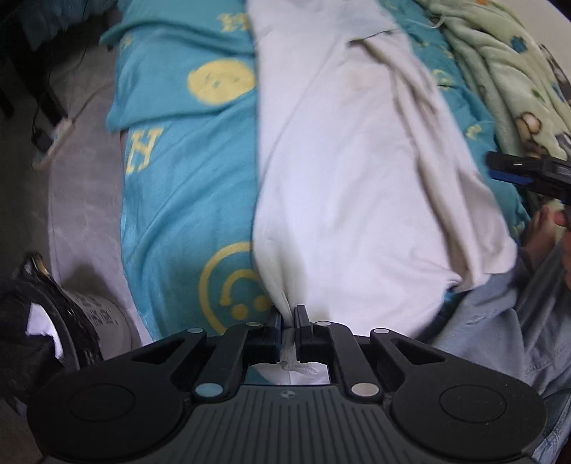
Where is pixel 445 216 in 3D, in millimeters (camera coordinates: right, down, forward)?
(167, -35, 246)

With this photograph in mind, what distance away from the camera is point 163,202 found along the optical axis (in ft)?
0.698

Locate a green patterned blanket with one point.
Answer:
(510, 71)

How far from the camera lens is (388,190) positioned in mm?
240

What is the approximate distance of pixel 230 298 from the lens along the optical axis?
0.693 feet

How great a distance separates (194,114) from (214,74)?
62mm

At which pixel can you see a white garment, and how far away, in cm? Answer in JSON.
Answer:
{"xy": [349, 171], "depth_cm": 22.9}

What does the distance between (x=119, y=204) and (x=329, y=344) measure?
0.669m

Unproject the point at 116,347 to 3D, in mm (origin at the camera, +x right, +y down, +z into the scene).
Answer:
(-344, 197, 429)

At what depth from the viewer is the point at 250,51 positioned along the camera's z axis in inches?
9.90

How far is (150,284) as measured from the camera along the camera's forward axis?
0.221 meters

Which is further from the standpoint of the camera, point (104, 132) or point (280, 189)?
point (104, 132)

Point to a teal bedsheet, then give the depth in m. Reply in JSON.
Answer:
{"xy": [186, 186], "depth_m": 0.213}

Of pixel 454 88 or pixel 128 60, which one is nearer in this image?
pixel 128 60

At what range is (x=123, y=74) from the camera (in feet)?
0.804

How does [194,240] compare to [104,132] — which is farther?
[104,132]

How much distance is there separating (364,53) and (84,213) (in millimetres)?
709

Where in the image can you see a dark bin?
(39, 321)

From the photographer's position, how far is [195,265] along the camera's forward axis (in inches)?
8.38

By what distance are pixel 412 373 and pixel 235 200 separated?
0.195 meters

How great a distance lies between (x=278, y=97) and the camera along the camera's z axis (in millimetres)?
230
